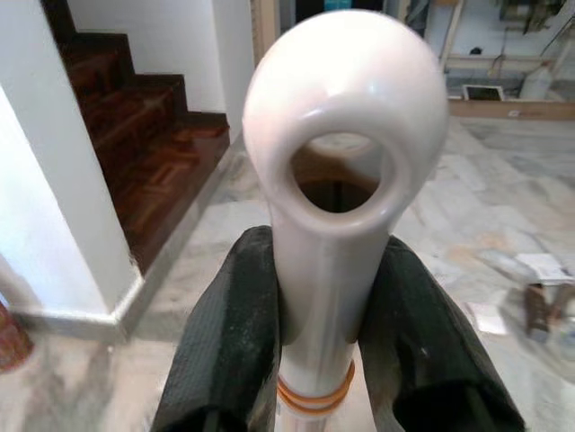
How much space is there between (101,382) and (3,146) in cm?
55.1

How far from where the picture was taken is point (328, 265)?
6.4cm

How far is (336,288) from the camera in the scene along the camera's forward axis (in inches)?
2.69

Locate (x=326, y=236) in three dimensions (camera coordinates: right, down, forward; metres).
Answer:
(0.006, 0.004, 0.060)

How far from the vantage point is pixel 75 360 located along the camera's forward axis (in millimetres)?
882

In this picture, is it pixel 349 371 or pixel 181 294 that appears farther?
pixel 181 294

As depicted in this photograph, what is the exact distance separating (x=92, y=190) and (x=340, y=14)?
820 mm

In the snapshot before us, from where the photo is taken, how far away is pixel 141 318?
0.976 m

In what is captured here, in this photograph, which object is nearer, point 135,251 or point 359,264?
point 359,264

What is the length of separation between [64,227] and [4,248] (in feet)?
0.618

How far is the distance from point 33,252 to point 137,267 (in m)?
0.237

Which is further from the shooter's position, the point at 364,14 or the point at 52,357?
the point at 52,357

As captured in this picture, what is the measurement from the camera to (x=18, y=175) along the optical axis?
0.655m

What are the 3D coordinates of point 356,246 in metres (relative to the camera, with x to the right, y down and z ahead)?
(0.011, 0.005, 0.062)

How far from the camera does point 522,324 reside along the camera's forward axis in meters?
0.949

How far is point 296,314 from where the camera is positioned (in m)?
0.076

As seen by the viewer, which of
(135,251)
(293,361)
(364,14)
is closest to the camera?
(364,14)

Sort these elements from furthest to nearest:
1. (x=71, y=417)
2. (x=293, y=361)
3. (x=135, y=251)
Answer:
(x=135, y=251) > (x=71, y=417) > (x=293, y=361)

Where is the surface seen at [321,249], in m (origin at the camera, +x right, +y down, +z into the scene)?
(0.005, 0.006, 0.062)

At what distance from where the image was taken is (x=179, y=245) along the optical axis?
1189mm

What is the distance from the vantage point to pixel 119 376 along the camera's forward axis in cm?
85.0

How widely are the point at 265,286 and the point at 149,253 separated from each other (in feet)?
3.326

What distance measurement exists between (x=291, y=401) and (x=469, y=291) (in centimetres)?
108.4
